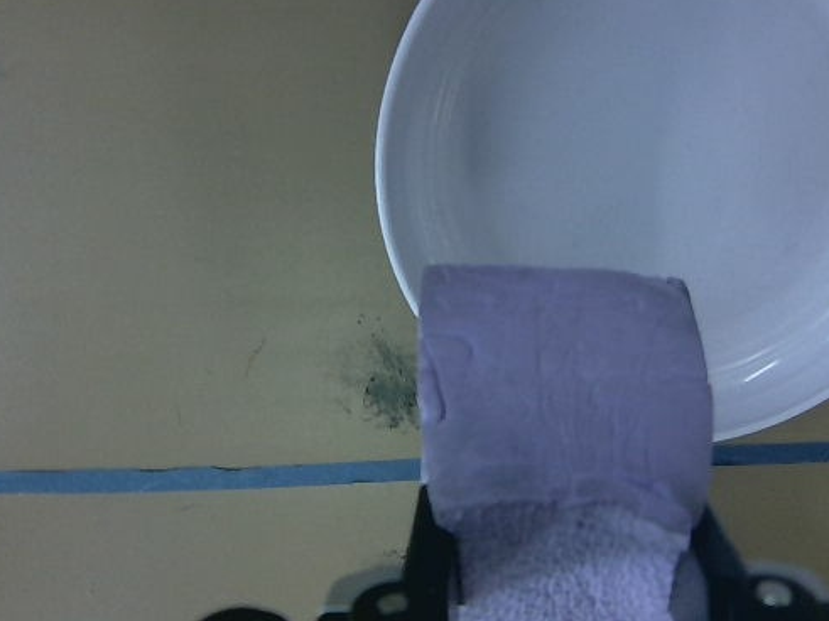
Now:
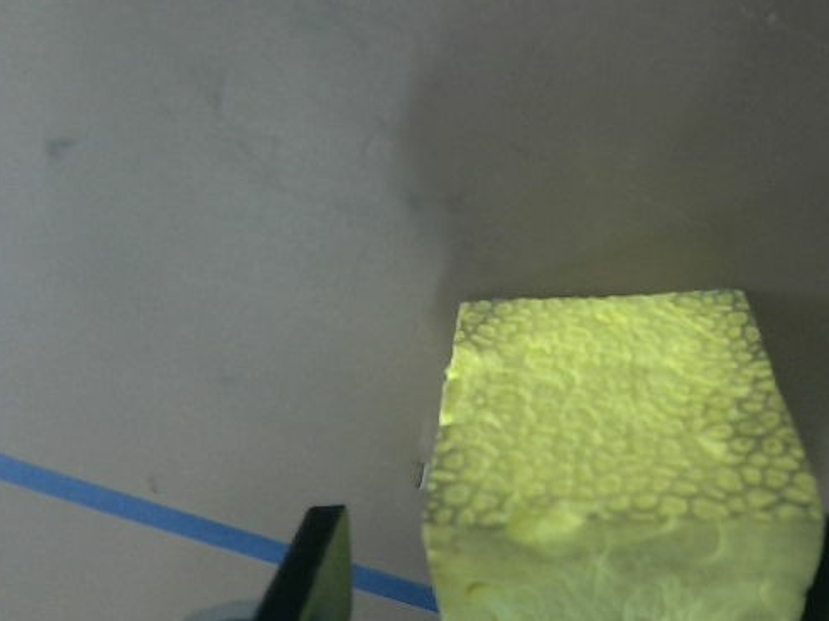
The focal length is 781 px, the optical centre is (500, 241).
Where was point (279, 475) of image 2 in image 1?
out of view
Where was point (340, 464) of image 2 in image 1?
out of view
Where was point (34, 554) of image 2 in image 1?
out of view
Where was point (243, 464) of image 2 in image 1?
out of view
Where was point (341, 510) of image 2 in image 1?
on the gripper
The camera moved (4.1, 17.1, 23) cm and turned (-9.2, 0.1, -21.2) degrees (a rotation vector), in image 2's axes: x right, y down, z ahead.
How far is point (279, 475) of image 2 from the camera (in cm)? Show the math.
Match in image 1: out of view, so can't triangulate
Estimated depth ≈ 19.9 cm
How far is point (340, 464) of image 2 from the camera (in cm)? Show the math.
Match in image 1: out of view, so can't triangulate
Estimated depth ≈ 19.5 cm
